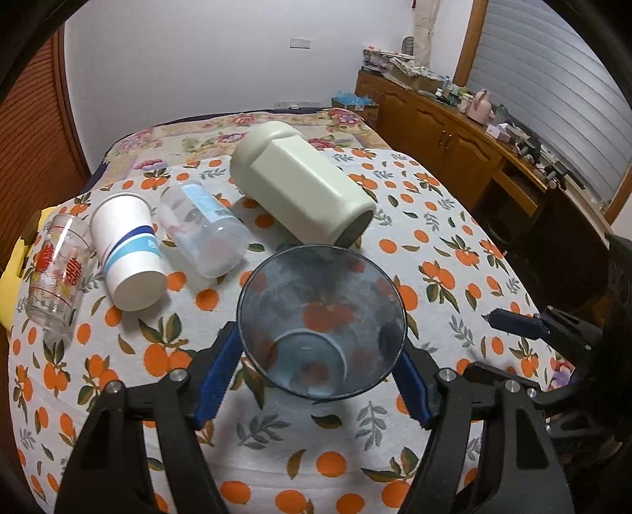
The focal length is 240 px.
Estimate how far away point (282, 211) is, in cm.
20.8
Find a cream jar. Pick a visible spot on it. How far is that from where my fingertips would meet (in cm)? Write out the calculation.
Where the fingertips would meet: at (313, 325), depth ~ 13.1 cm
Cream jar: at (300, 194), depth ~ 19.1 cm
Ahead = object depth - fingertip depth = 19.1 - 13.1 = 6.0 cm
Right of the fingertips ~ -1.1 cm
Down from the fingertips ~ -9.0 cm
Straight-line distance = sqrt(ahead**2 + right**2 + down**2) = sqrt(6.0**2 + (-1.1)**2 + (-9.0)**2) = 10.9 cm
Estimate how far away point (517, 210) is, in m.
1.00
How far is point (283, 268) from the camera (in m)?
0.11
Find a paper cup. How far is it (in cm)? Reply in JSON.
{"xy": [128, 253], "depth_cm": 14.0}
